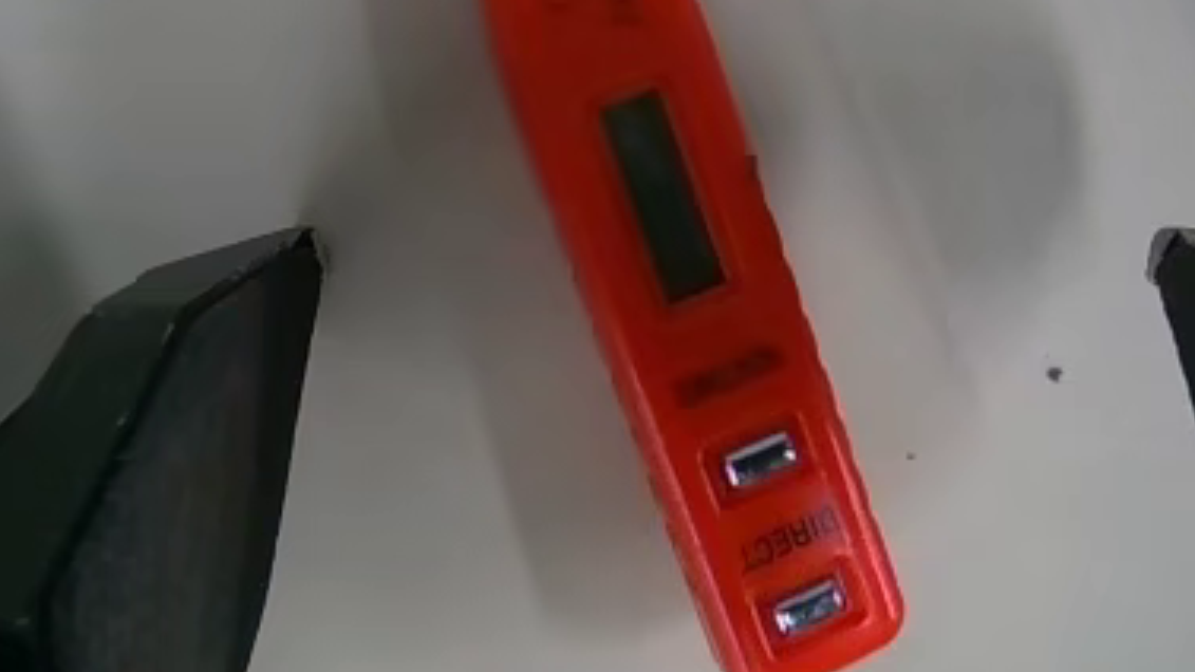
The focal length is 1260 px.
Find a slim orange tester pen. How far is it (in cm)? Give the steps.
Location: (638, 166)
Endpoints: (510, 98), (707, 28)
Apparent size = sqrt((707 - 510)^2 + (98 - 28)^2) = 209 px
Physical size: about 1.6 cm
Distance = focal length * physical size / apparent size = 1260 * 1.6 / 209 = 9.6 cm
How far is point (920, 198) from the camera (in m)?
0.12
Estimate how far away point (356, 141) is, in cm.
10.2
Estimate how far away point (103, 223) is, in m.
0.10
